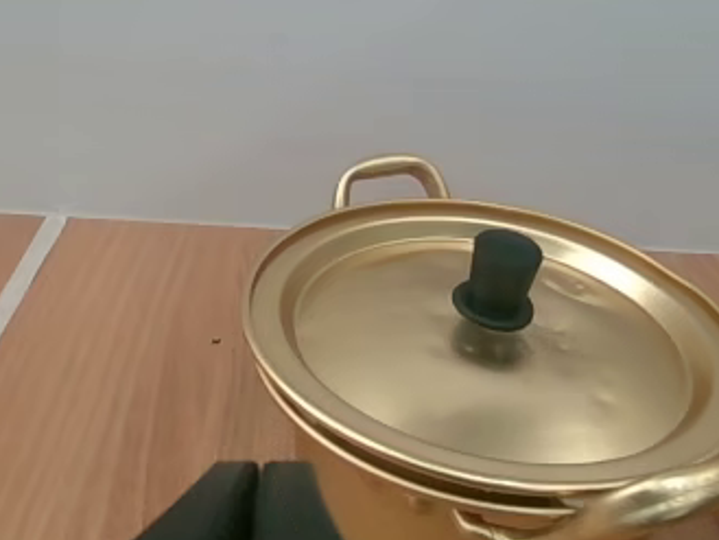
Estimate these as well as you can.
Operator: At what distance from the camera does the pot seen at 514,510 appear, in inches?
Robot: About 8.6 inches from the camera.
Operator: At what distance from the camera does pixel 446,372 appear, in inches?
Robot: About 10.2 inches from the camera.
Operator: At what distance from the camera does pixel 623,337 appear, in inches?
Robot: About 11.5 inches from the camera.
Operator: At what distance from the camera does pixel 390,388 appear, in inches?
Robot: About 10.0 inches from the camera.
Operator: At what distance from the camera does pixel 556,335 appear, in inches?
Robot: About 11.1 inches from the camera.
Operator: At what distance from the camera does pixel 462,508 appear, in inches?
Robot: About 8.8 inches from the camera.
